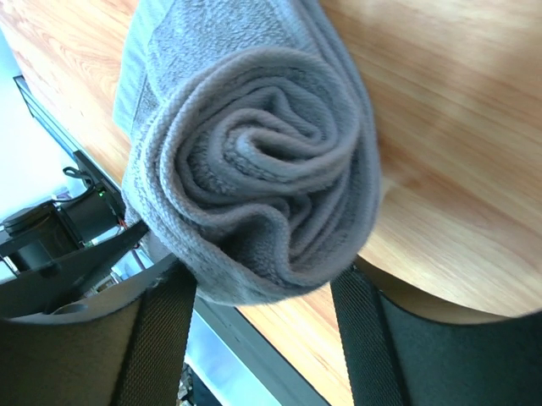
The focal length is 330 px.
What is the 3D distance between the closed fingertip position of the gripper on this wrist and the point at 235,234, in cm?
5.1

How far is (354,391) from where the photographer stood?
0.359ft

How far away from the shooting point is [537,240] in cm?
10.5

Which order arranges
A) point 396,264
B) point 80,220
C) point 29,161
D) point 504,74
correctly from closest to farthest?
point 504,74 < point 396,264 < point 80,220 < point 29,161

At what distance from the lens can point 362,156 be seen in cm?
11.0

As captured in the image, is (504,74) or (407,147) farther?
(407,147)

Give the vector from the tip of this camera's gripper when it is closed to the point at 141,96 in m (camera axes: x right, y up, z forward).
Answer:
(-0.067, 0.077, 0.028)

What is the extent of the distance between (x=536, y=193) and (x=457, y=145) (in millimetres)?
26

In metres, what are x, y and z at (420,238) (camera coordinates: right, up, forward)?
(0.064, -0.016, 0.136)

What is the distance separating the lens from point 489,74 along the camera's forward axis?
3.59 inches

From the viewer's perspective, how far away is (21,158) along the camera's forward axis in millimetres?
657

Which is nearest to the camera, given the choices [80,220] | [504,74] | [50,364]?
[50,364]

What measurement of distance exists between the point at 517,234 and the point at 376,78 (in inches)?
2.80

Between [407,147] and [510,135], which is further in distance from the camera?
[407,147]

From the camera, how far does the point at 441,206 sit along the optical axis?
12.3 cm

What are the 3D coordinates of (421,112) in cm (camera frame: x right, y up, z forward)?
(5.2, 3.0, 11.0)

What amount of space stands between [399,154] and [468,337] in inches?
3.46

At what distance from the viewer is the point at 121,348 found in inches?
2.74

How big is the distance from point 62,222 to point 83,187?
10.2 centimetres

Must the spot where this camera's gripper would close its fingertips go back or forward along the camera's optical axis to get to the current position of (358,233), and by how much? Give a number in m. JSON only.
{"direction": "back", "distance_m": 0.043}

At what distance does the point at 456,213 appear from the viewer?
0.120 meters

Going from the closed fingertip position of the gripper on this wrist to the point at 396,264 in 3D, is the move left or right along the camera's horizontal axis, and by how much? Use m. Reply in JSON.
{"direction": "right", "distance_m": 0.062}

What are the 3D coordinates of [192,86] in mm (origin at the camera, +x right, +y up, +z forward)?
(-22, 34, 97)

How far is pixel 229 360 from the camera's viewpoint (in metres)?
0.477

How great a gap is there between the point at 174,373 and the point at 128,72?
151 millimetres

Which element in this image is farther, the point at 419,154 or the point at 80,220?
the point at 80,220

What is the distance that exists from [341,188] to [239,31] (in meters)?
0.067
